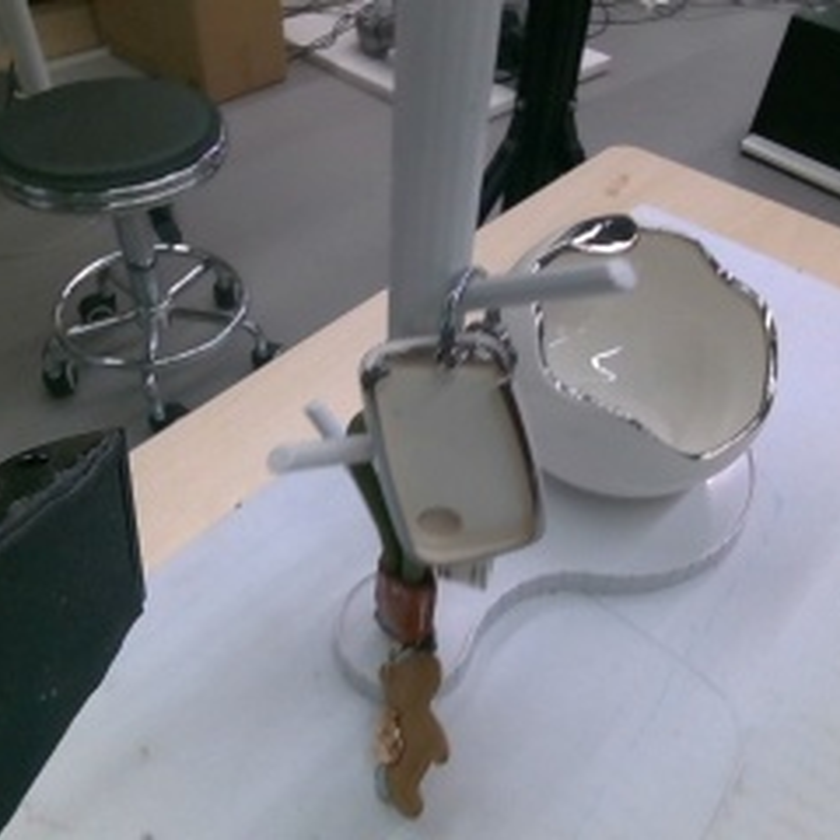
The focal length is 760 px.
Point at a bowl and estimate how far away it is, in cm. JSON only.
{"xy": [649, 362], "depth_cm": 39.2}
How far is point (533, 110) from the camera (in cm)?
136.6
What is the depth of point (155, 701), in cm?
30.2
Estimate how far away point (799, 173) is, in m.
1.936
